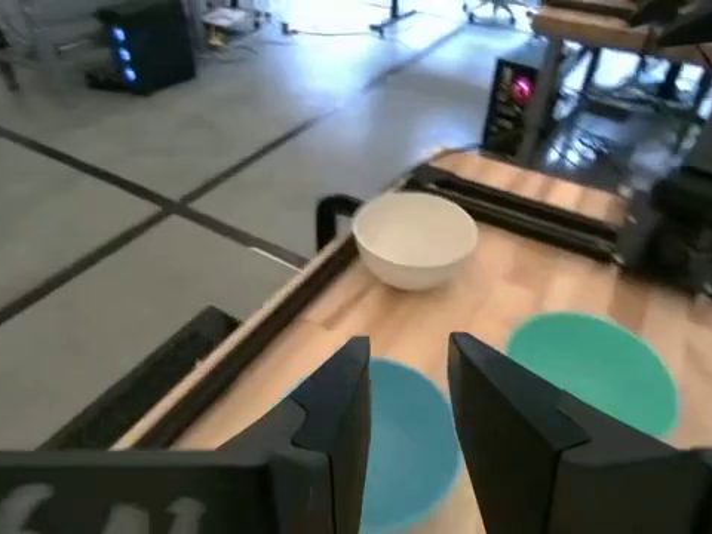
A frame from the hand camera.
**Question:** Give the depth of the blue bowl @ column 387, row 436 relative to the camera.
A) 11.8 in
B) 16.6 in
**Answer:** B) 16.6 in

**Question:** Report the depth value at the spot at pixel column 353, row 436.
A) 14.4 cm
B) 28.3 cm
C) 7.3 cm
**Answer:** C) 7.3 cm

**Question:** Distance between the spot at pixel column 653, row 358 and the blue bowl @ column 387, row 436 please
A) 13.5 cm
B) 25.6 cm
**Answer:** B) 25.6 cm

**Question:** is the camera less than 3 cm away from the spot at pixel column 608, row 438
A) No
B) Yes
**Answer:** A) No

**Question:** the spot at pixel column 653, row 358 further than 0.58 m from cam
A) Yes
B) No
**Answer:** B) No

